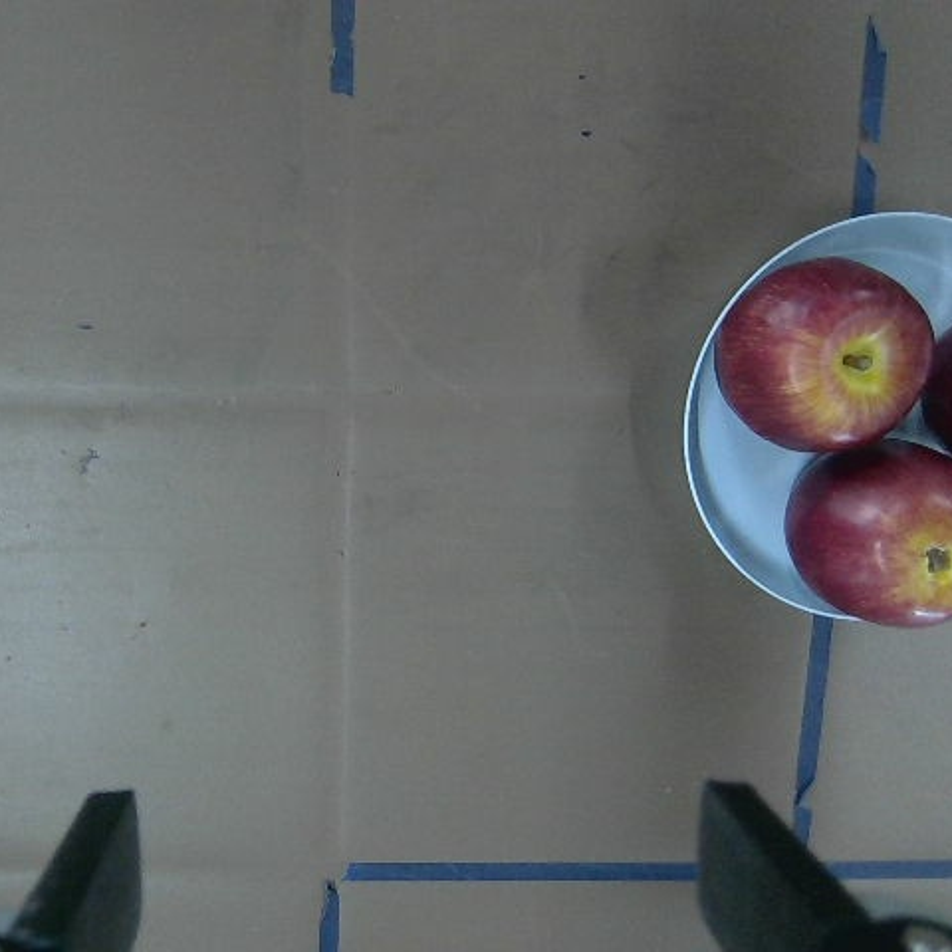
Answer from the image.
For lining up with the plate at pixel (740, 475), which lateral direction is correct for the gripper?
Right.
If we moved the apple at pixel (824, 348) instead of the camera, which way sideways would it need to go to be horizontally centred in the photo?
Left.
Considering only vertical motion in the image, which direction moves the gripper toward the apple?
Up.
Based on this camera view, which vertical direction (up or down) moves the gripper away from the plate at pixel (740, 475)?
Down.
